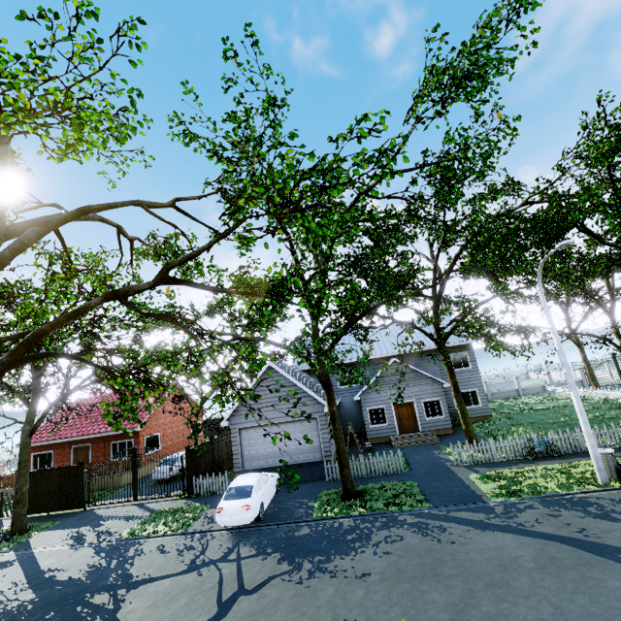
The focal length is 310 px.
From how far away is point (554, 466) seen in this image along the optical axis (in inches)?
534

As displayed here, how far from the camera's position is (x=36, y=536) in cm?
1498

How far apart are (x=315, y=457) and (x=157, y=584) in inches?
404

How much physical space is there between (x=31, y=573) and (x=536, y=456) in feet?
70.1

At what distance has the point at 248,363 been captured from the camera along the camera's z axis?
7180 mm

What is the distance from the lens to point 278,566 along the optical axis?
9.37m

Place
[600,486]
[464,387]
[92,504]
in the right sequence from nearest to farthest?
[600,486] < [92,504] < [464,387]

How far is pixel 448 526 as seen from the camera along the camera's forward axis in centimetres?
1016

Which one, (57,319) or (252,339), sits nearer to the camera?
(57,319)

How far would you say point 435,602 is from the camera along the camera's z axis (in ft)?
23.0

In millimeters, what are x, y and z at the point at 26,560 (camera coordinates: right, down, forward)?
(-11490, 10115, 12570)

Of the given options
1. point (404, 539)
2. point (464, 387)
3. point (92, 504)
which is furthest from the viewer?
point (464, 387)

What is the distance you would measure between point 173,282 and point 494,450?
1681 centimetres

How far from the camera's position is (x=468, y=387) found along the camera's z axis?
2509 centimetres

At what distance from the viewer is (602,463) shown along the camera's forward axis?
11.4 metres

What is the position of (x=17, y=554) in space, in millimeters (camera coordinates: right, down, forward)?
(-12572, 10487, 13344)

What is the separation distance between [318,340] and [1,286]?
17.6m

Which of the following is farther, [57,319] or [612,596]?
[612,596]

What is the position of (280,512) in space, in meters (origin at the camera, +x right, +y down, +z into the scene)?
(-1.27, 8.65, 13.27)

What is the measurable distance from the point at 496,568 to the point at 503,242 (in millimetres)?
12037

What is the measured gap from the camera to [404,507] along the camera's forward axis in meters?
11.9

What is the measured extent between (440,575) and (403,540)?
6.45ft

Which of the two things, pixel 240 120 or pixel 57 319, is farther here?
pixel 240 120
